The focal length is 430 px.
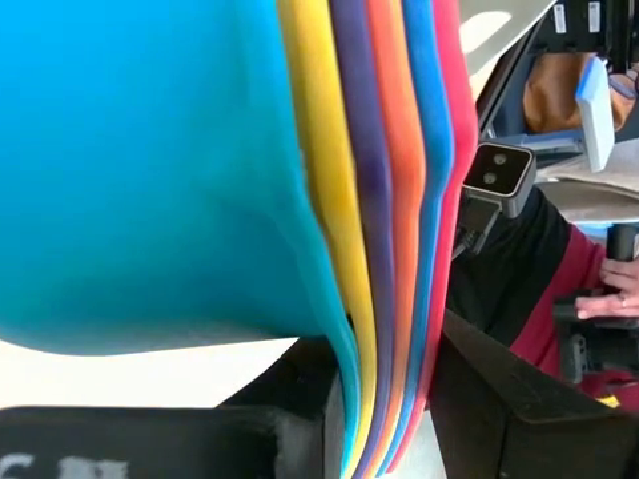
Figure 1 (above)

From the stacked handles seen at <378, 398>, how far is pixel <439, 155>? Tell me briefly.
Somewhere around 5.0 centimeters.
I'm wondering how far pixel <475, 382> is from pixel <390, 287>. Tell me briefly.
They're about 2.0 centimeters apart.
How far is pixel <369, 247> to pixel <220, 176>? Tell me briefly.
It's about 2.5 centimeters.
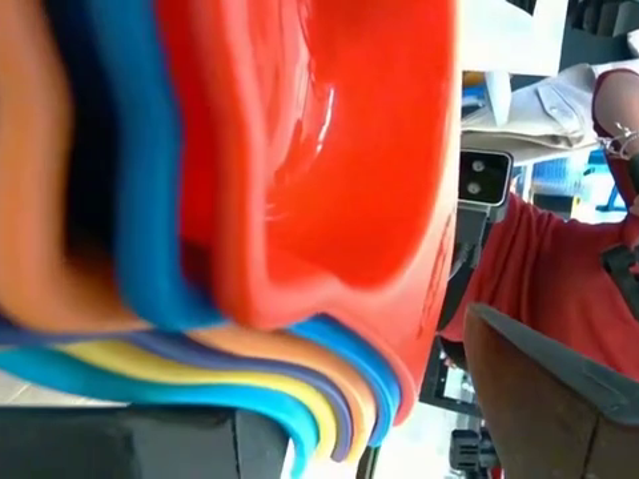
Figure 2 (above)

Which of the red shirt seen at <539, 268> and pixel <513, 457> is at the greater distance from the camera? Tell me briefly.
It's the red shirt seen at <539, 268>.
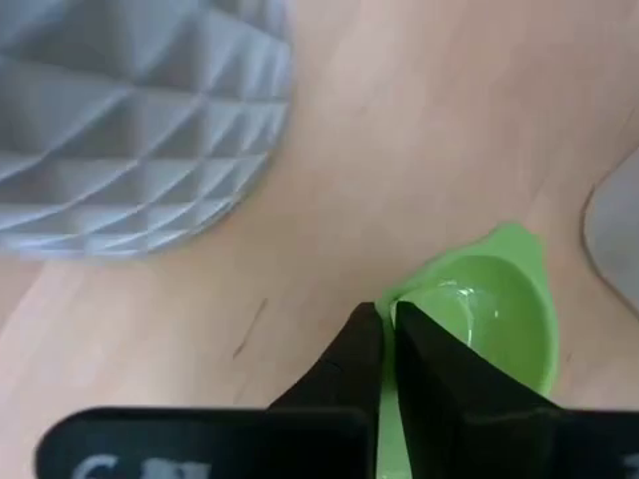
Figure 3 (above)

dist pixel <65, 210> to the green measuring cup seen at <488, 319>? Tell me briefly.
It comes to 12.5 centimeters.
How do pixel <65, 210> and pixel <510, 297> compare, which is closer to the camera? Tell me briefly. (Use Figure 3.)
Should be pixel <65, 210>.
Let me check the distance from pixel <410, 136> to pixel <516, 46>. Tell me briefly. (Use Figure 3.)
Around 5.6 centimeters.
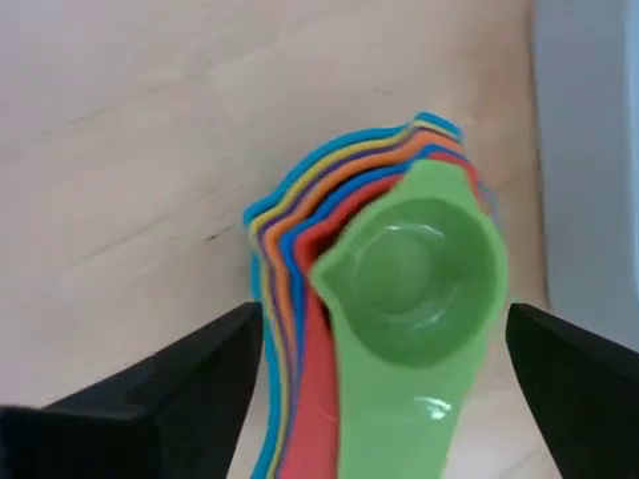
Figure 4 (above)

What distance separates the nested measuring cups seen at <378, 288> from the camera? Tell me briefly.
Estimated at 12.5 centimeters.
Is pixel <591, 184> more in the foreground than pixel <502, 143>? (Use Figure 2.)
No.
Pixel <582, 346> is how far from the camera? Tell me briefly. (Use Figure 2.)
Maybe 62.5 centimeters.
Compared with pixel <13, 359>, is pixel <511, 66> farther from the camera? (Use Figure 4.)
Yes.
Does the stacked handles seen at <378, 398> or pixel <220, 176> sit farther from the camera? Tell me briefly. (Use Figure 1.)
The stacked handles seen at <378, 398> sits farther back.
